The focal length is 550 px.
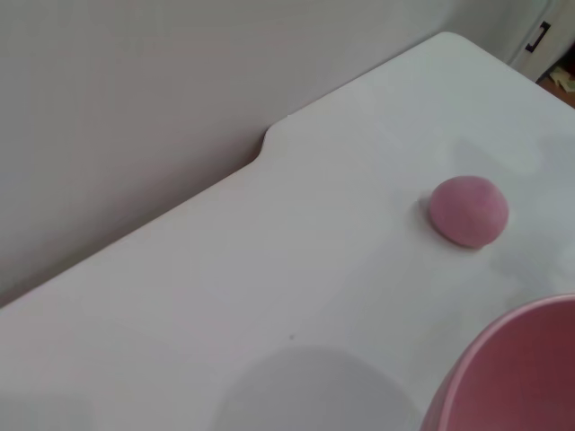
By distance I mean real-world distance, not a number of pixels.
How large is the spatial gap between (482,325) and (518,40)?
104.6 centimetres

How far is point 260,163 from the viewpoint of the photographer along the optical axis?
0.485 metres

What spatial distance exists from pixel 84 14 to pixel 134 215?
18.7 centimetres

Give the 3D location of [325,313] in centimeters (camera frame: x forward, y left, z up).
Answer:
(40.0, -3.2, -7.1)

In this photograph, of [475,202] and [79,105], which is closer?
[79,105]

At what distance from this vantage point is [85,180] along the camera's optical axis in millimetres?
361

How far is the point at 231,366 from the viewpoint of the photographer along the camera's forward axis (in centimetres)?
35.5

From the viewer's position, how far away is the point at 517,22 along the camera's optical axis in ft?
3.701

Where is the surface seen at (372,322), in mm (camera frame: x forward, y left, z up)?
(407, -68, -78)

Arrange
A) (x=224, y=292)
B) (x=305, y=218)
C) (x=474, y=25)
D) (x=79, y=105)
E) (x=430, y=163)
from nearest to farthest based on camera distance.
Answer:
(x=79, y=105), (x=224, y=292), (x=305, y=218), (x=430, y=163), (x=474, y=25)

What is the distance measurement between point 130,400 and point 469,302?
272 mm

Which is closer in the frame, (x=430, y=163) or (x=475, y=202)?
(x=475, y=202)

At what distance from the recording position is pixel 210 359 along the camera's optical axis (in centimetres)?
35.4

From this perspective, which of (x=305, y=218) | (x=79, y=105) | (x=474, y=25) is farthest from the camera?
(x=474, y=25)

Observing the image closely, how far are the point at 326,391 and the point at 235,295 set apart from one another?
0.090 m

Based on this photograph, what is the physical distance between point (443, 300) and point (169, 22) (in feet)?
0.951

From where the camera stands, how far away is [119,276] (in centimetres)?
37.6

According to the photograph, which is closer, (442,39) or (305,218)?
(305,218)

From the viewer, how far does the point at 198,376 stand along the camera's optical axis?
1.131 feet

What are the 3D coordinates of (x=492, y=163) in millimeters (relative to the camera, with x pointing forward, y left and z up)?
(578, -222, 56)

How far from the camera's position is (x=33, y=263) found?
1.228 feet

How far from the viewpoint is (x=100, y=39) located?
0.293 meters

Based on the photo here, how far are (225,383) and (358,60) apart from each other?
38.2cm
